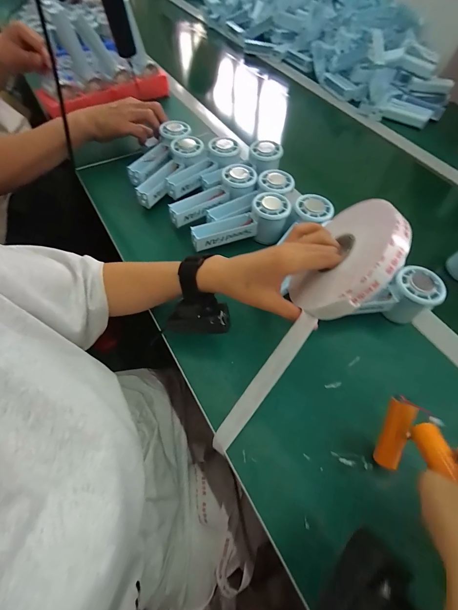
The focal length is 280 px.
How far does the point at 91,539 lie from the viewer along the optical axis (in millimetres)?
194

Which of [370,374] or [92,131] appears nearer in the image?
[370,374]

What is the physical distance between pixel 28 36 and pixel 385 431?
851mm

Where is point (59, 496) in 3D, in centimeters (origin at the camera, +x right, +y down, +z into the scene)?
(-12.0, 13.6, 19.7)

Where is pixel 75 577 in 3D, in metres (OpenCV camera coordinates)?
(-0.096, 0.171, 0.174)

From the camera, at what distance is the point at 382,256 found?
0.678ft

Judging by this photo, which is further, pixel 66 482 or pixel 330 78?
pixel 330 78

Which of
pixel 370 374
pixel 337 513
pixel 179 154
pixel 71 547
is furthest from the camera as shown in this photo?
pixel 179 154

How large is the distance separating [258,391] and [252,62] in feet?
3.392

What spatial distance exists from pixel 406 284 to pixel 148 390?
0.405 meters

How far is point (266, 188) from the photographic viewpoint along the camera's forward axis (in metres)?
0.432

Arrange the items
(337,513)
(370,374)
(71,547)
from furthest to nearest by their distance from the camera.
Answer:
1. (370,374)
2. (337,513)
3. (71,547)

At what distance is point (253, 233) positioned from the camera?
42.0cm

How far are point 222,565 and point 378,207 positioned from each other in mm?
493

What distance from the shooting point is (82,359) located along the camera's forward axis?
0.296 m

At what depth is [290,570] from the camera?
240 millimetres

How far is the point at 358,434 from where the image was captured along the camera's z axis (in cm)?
30.4

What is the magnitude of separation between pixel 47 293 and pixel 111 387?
0.118m

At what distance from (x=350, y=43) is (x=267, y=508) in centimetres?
100.2

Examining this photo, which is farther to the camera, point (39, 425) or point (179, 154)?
point (179, 154)

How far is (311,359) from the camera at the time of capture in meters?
0.341

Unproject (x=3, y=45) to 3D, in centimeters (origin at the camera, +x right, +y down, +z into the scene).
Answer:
(-43.4, -50.0, 53.4)

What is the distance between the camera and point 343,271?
237 mm
